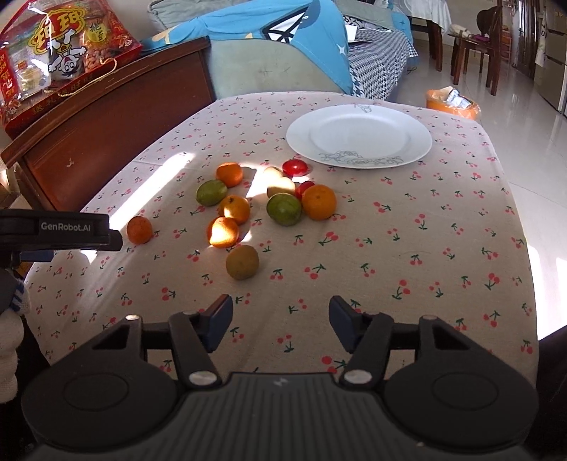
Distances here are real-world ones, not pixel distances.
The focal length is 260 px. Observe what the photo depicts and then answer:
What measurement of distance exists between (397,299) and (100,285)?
28.8 centimetres

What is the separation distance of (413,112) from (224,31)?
0.425 meters

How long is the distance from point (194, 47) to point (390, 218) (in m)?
0.537

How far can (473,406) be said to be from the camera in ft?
0.122

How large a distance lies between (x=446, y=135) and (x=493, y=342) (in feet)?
1.064

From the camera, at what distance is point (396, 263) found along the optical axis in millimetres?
205

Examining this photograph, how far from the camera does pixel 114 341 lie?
6.9cm

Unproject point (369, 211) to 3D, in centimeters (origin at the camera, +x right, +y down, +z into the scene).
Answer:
(8.7, -2.6, 24.7)

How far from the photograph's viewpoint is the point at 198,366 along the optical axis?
60 millimetres

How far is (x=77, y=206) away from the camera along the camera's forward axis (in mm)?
354

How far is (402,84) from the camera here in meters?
1.446

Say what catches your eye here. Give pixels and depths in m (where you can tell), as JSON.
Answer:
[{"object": "orange bin", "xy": [452, 102], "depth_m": 0.623}, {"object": "red snack bag", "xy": [52, 56]}, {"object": "yellow-brown fruit", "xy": [242, 262], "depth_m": 0.209}, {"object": "empty white plate", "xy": [359, 136], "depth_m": 0.344}, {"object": "cherry-print tablecloth", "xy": [408, 220], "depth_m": 0.233}]

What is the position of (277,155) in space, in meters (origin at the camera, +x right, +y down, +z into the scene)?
(-0.003, -0.111, 0.341)

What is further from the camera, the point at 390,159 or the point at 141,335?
the point at 390,159

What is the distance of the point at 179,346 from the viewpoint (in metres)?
0.068

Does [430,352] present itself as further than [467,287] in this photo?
No

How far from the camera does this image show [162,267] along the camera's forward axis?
241 mm

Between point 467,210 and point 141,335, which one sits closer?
point 141,335
